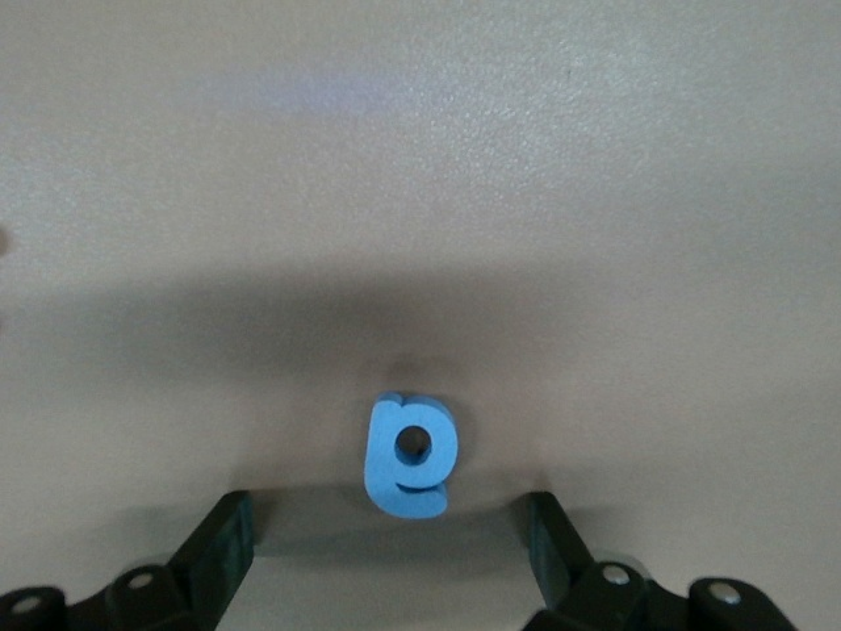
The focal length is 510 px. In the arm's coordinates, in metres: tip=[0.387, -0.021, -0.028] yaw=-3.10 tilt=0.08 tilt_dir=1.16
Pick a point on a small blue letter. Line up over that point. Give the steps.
Small blue letter: at (404, 483)
Where the gripper would land: (390, 502)
Gap right in the image ≈ 0.006 m
Gap up in the image ≈ 0.021 m
Image right, in the arm's axes = (cos(yaw), sin(yaw)) = (cos(-3.10), sin(-3.10)) = (-0.999, -0.042)
Image up, in the arm's axes = (-sin(yaw), cos(yaw)) = (0.042, -0.999)
Move = gap right * image right + gap up * image up = 0.006 * (-0.999, -0.042) + 0.021 * (0.042, -0.999) = (-0.005, -0.021) m
New position = tip + move = (0.387, -0.021) + (-0.005, -0.021) = (0.382, -0.042) m
Distance to move = sqrt((-0.005)^2 + (-0.021)^2) = 0.022 m
Lined up already (within 0.02 m)? 0.022 >= 0.02, so no
